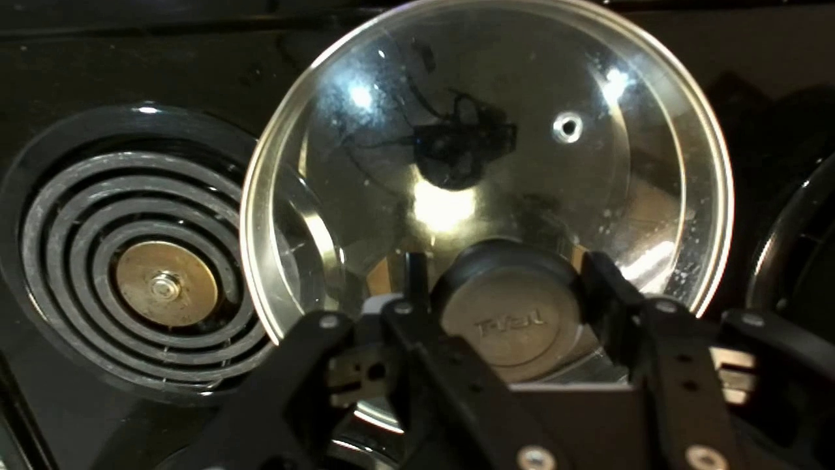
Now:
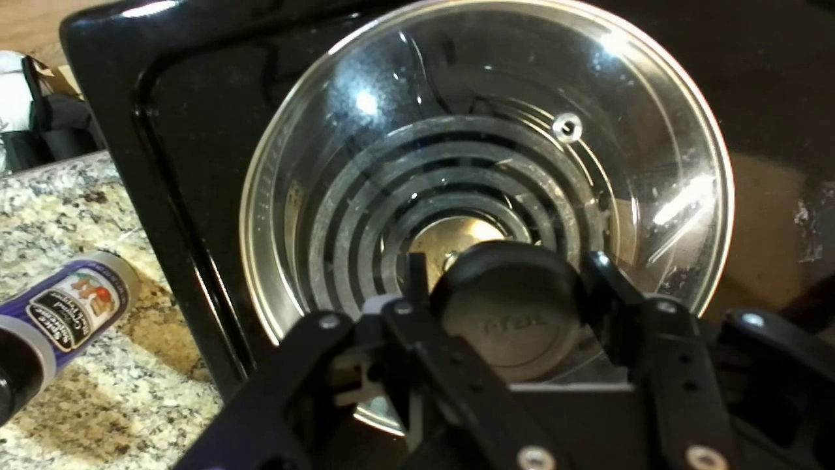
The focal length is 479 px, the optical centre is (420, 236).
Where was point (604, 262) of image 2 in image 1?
moved
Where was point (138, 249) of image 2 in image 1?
out of view
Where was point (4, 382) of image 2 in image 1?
out of view
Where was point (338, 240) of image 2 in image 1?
[50, 242]
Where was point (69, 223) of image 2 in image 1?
out of view
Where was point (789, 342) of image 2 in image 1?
on the gripper
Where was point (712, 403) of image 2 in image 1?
on the gripper
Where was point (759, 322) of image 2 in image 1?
on the gripper
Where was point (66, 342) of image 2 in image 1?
out of view
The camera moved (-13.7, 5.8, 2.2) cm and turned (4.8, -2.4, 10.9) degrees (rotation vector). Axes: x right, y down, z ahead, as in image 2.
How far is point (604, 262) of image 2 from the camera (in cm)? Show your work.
Same point in image 1: it moved, so can't triangulate
Depth ~ 15.5 cm
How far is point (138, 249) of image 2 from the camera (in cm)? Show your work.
Same point in image 1: out of view, so can't triangulate
Depth ~ 29.9 cm
